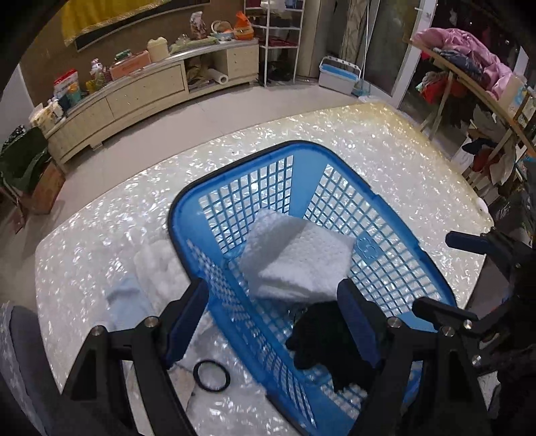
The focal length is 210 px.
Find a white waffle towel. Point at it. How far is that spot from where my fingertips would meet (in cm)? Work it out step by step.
Where the fingertips would meet: pixel (270, 278), depth ≈ 13.1 cm
White waffle towel: pixel (298, 258), depth ≈ 22.4 cm
Forward = object depth − fingertip depth = 22.4 − 13.1 = 9.3 cm
Right of the fingertips ≈ 3.1 cm
Down from the fingertips ≈ 0.3 cm
Distance = √(forward² + right² + down²) = √(9.3² + 3.1² + 0.3²) = 9.8 cm
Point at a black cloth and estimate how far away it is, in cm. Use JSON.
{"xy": [332, 342], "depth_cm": 16.2}
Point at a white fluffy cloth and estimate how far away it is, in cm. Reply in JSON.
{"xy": [157, 268], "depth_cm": 24.1}
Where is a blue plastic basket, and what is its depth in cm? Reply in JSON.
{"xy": [395, 231], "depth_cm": 17.4}
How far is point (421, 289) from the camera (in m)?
0.16
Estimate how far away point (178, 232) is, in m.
0.15
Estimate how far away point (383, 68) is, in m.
1.36
